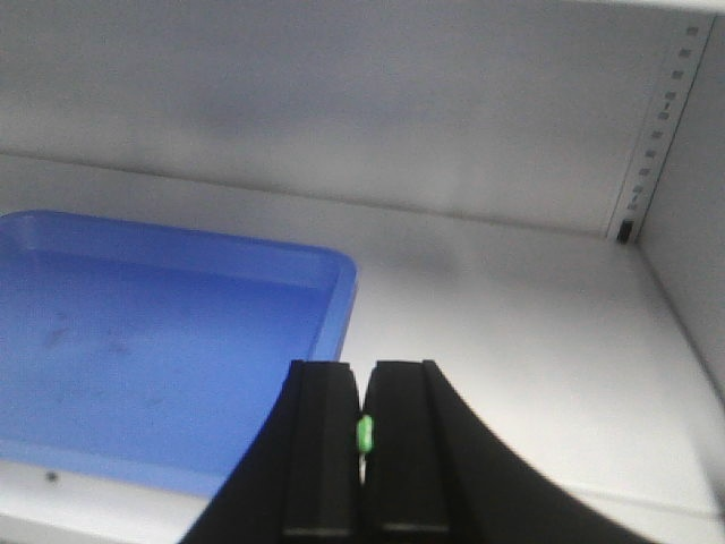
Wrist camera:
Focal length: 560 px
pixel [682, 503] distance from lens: 34cm
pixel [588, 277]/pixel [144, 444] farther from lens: pixel [588, 277]
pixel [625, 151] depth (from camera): 60cm
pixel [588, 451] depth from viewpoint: 37cm
